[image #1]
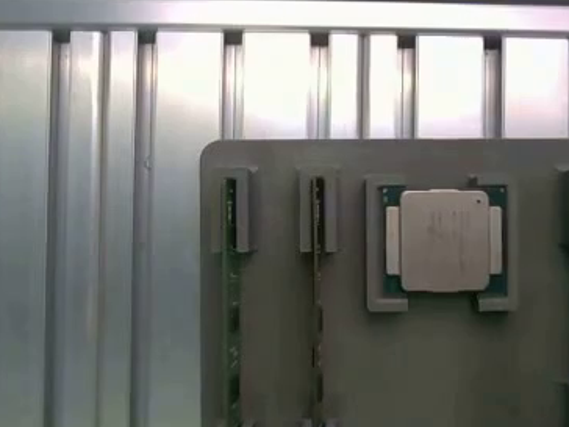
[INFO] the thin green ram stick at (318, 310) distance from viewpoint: 0.27 meters.
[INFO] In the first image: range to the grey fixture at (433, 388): 0.27 meters.
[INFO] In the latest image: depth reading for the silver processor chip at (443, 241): 0.26 meters.
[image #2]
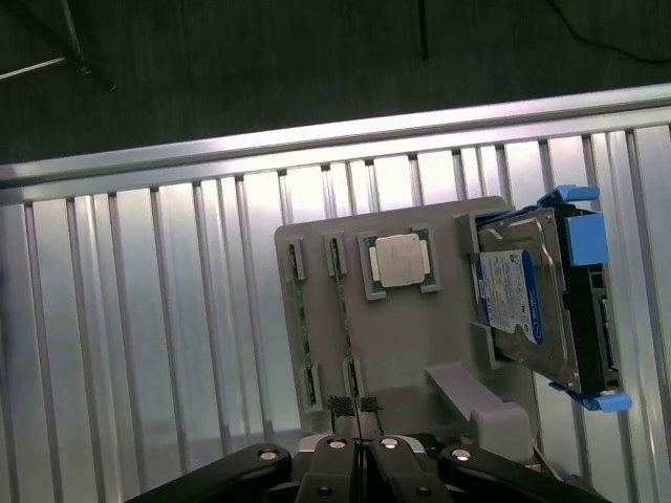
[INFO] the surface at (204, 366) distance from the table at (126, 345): 0.08 meters.
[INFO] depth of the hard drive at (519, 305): 0.27 meters.
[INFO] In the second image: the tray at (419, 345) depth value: 0.36 meters.
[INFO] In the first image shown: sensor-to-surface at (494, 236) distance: 0.26 meters.
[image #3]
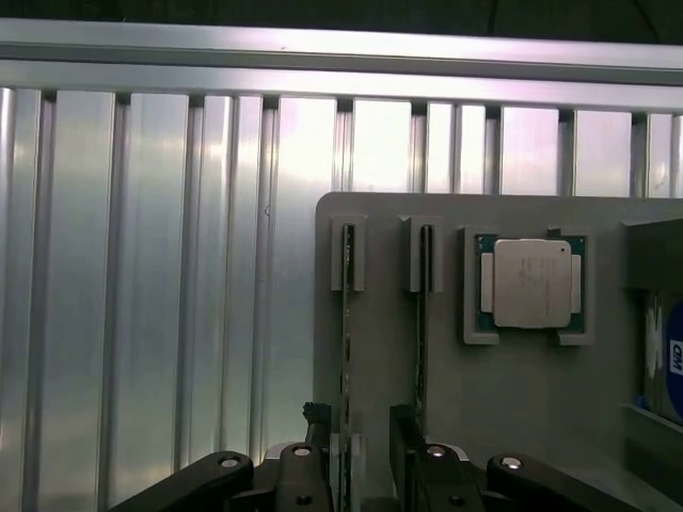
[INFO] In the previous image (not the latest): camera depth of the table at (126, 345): 0.38 meters.
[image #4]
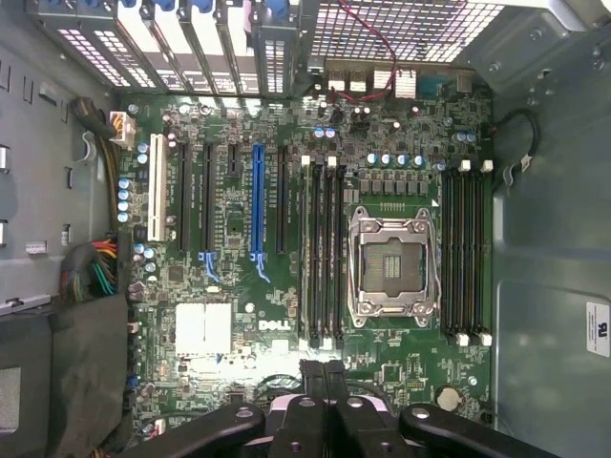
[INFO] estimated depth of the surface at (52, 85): 0.23 meters.
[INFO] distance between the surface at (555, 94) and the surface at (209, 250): 0.28 meters.
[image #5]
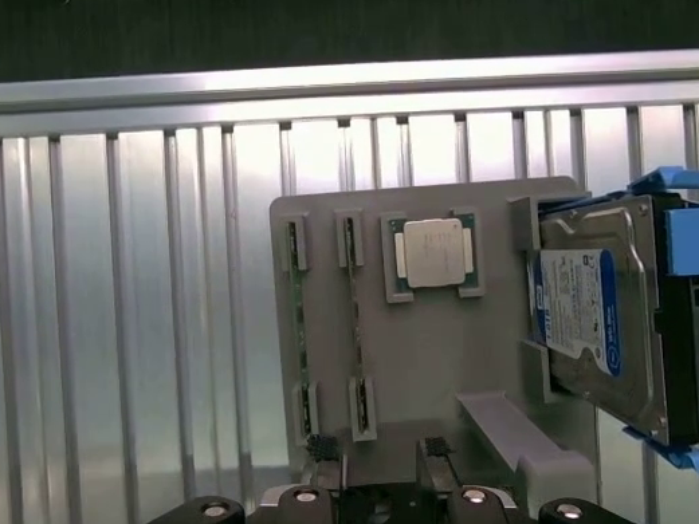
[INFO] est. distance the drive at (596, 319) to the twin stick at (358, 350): 0.15 meters.
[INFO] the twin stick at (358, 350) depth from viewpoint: 0.35 meters.
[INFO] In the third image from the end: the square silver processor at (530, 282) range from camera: 0.20 meters.
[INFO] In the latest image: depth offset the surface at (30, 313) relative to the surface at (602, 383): 0.11 meters.
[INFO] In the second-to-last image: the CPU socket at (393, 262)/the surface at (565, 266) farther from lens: The CPU socket at (393, 262).
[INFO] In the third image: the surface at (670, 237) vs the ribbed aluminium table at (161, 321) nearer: The surface at (670, 237).
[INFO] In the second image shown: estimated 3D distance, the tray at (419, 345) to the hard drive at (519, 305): 0.11 meters.
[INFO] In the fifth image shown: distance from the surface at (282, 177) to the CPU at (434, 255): 0.12 meters.
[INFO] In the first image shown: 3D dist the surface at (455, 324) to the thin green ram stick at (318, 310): 0.06 meters.
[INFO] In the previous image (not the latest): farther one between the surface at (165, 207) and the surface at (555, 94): The surface at (165, 207).
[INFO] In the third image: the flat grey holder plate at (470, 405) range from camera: 0.21 meters.
